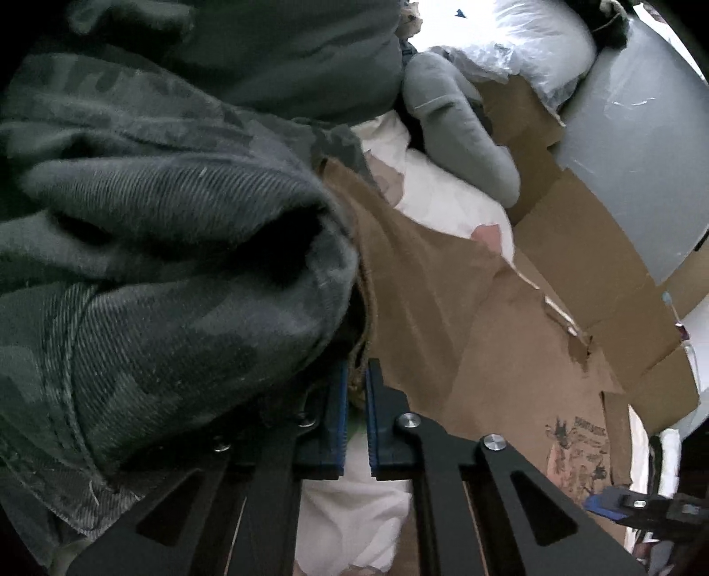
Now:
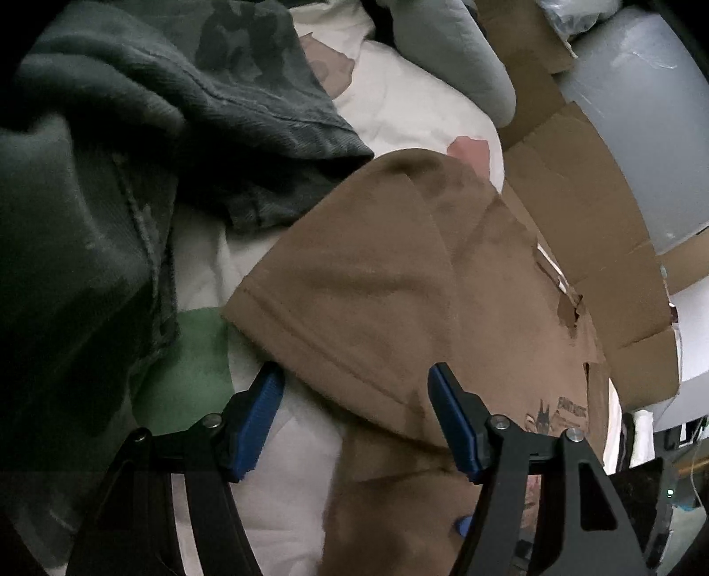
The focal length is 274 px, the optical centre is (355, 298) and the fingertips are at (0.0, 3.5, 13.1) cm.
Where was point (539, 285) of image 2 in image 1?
[550, 332]
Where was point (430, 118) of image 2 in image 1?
[458, 215]
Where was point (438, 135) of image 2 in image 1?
[463, 227]
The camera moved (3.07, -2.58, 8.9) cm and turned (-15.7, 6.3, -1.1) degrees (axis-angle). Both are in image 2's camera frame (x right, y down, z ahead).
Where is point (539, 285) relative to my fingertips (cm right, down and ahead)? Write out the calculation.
In image 1: (550, 332)
Lens distortion: too large to triangulate
Depth ≈ 27.4 cm
Right of the camera ≈ 22.0 cm
Down from the camera ≈ -1.5 cm
Offset = (right, down, depth) - fingertips = (22.0, -1.5, 27.4) - (0.0, 3.5, 13.1) = (22.0, -5.0, 14.3) cm
Between the fingers? no
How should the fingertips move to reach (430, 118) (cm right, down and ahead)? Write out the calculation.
In image 1: (458, 215)
Lens distortion: too large to triangulate
Depth ≈ 18.8 cm
Right of the camera ≈ 6.3 cm
Down from the camera ≈ -15.1 cm
Offset = (right, down, depth) - fingertips = (6.3, -15.1, 18.8) - (0.0, 3.5, 13.1) = (6.3, -18.6, 5.7) cm
Between the fingers? no
